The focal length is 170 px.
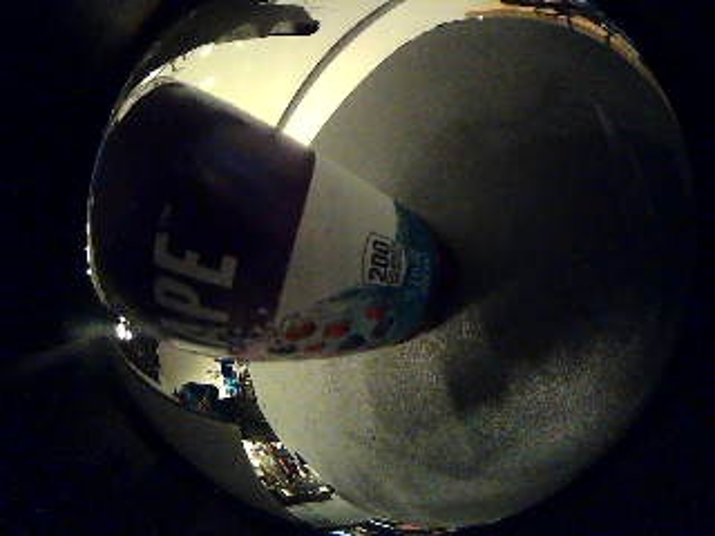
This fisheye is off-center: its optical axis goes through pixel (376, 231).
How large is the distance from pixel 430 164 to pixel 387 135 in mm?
88

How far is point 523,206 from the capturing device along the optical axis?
0.064 metres

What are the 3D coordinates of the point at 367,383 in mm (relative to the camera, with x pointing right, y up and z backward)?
(-11, -99, -83)

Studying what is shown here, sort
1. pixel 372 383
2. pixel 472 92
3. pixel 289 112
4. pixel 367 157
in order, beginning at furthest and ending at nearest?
pixel 289 112 > pixel 367 157 > pixel 472 92 > pixel 372 383

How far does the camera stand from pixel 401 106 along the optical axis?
0.593 feet

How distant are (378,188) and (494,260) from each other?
109mm

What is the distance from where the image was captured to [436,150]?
0.375ft

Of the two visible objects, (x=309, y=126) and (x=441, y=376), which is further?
(x=309, y=126)

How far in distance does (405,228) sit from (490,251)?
0.041 meters

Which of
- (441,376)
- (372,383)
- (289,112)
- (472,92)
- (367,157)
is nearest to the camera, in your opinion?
(441,376)

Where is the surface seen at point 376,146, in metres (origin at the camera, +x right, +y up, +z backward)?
(-0.009, 0.092, -0.182)

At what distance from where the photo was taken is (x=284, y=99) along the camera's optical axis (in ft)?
1.515

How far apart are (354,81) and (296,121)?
265mm

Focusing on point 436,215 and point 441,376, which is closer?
point 441,376

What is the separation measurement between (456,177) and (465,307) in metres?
0.071

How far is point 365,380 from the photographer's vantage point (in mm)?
85

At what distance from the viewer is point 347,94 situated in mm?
499

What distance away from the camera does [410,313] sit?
0.067 metres

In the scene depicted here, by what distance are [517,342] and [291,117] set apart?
780 millimetres

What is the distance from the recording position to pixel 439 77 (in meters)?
0.149

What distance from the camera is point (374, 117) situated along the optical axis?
227 millimetres

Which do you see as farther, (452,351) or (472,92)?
(472,92)

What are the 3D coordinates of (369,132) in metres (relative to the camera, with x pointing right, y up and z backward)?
(-0.020, 0.128, -0.213)
